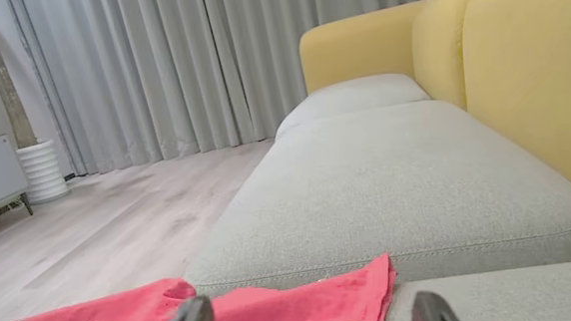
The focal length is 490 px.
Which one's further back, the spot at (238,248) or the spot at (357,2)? the spot at (357,2)
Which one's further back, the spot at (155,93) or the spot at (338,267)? the spot at (155,93)
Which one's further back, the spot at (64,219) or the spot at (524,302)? the spot at (64,219)
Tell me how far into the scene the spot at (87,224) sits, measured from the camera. roughly 2.47 m
